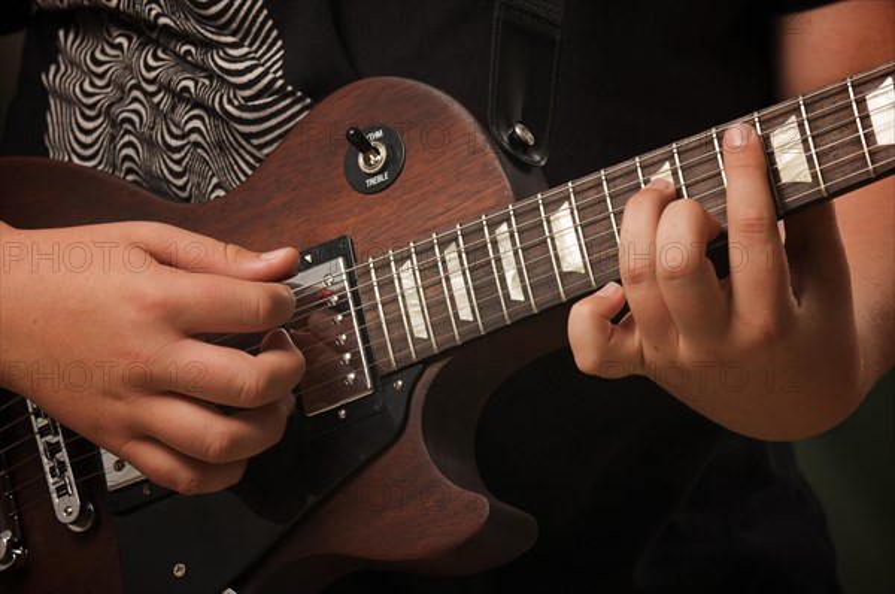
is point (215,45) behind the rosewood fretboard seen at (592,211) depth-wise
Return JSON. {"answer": true}
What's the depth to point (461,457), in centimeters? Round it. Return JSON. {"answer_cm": 77}
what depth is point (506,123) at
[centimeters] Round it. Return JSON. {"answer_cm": 76}
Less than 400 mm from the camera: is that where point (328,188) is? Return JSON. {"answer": false}
